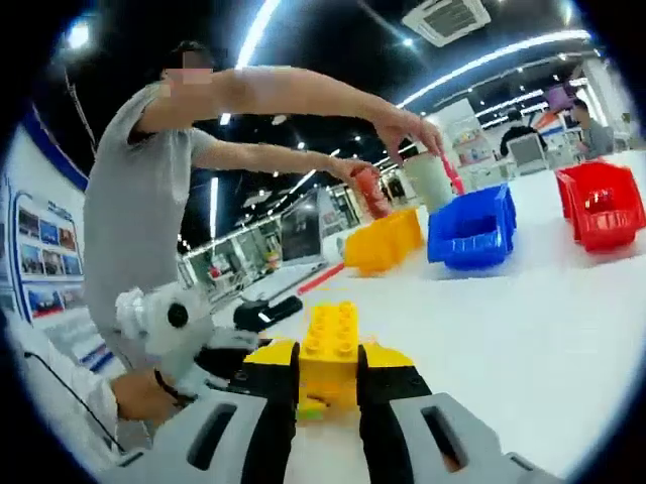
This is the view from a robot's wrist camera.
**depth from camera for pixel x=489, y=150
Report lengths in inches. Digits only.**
101.8

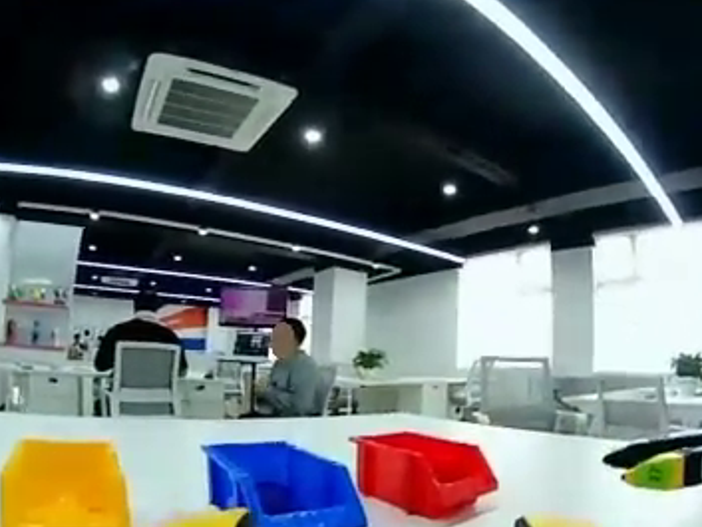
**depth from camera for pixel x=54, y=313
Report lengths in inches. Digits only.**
124.2

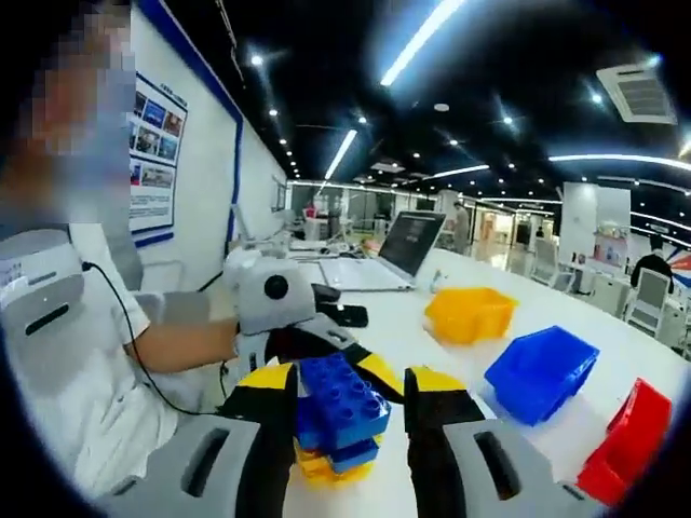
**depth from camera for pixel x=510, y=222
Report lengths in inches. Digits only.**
162.6

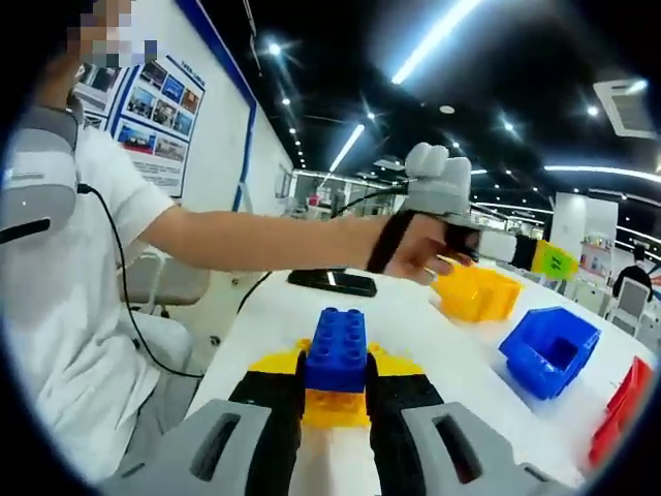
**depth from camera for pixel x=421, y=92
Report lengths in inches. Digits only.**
89.0

